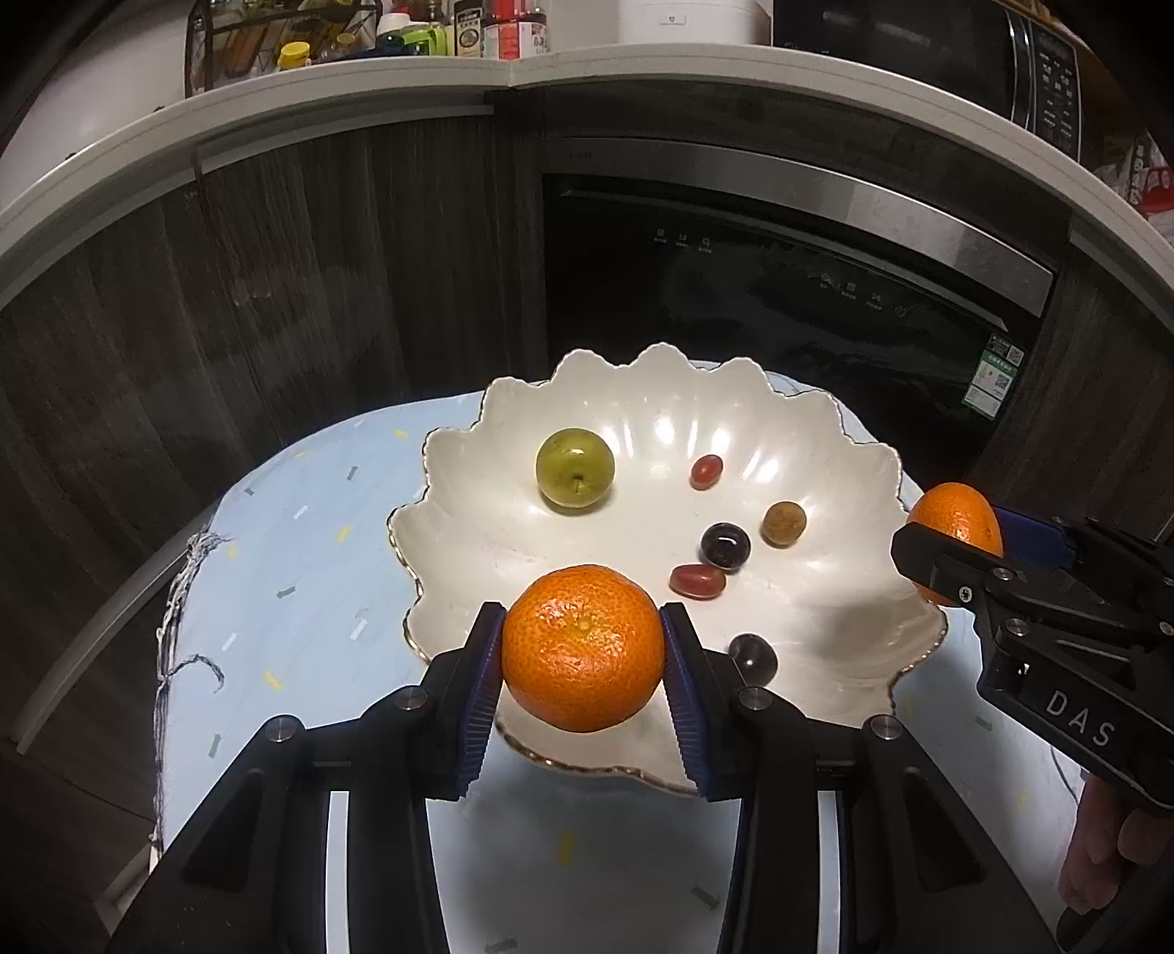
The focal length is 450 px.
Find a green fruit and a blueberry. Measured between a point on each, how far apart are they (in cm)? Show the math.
Green fruit: pixel (577, 465), depth: about 26.2 cm
Blueberry: pixel (723, 544), depth: about 24.1 cm
Gap in the image plane: about 9.3 cm
Depth gap = 26.2 - 24.1 = 2.1 cm
Distance = sqrt(gap in the image plane^2 + depth gap^2) = sqrt(9.3^2 + 2.1^2) = 9.5 cm
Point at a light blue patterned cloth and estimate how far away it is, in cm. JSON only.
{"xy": [548, 859], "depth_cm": 15.0}
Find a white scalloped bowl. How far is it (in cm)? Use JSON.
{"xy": [845, 624], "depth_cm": 20.9}
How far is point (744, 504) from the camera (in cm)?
28.9
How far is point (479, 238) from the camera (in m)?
0.503
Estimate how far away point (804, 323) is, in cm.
41.0
